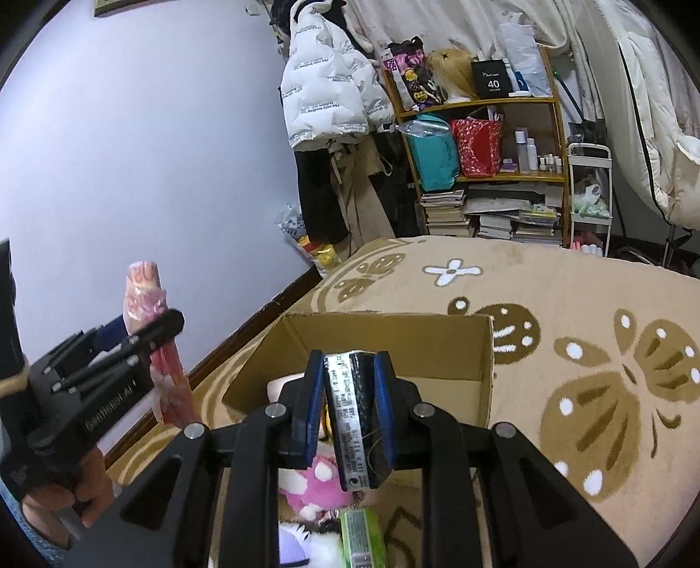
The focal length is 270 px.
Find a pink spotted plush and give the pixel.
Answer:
(320, 485)

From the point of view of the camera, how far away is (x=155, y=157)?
79.7 cm

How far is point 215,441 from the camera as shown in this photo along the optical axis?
65 mm

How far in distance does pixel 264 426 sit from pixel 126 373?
86 millimetres

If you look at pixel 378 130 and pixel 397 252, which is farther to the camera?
pixel 378 130

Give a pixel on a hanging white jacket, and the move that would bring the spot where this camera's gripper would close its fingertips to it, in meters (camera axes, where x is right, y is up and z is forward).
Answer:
[328, 96], offset (-0.071, 0.713, 0.637)

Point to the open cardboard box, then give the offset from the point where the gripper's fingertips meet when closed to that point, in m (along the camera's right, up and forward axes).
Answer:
(438, 350), offset (0.096, -0.028, 0.147)

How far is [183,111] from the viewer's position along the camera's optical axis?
82.1 centimetres

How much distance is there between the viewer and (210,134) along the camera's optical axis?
946 mm

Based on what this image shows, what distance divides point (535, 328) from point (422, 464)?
34.6 cm

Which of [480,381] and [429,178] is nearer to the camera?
[480,381]

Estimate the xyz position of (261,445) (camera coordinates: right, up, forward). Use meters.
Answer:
(-0.023, -0.041, 0.061)

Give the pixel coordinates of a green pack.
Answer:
(361,538)

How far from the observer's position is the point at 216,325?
1.149 m

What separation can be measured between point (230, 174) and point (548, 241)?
4.781ft

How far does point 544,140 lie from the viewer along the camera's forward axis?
829 mm

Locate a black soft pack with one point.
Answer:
[357,420]

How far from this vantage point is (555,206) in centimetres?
86.2

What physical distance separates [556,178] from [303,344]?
42.78 inches

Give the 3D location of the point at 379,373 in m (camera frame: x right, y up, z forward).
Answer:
(0.012, -0.032, 0.098)

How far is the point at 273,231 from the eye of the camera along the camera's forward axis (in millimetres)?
1290
